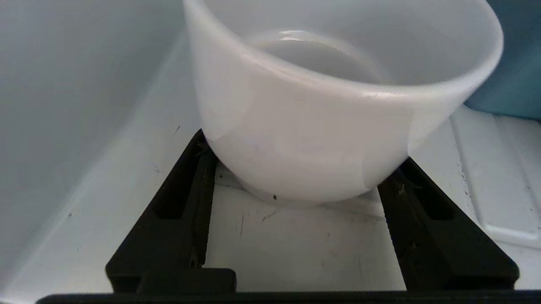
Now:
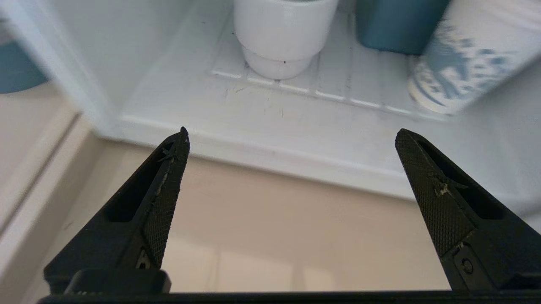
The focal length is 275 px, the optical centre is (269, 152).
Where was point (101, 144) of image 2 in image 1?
out of view
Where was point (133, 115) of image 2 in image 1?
out of view
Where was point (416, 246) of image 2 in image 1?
out of view
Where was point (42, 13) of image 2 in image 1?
out of view
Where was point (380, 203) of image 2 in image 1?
out of view
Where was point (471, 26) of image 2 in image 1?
out of view
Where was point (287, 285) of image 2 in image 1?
out of view
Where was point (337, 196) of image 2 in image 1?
out of view
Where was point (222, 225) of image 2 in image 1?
out of view
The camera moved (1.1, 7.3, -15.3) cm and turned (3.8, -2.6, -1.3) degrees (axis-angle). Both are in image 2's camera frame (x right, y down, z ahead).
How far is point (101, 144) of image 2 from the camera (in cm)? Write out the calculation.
Match in image 1: out of view, so can't triangulate
Estimated depth ~ 25.0 cm
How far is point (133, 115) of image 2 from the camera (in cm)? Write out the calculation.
Match in image 1: out of view, so can't triangulate
Estimated depth ~ 21.9 cm
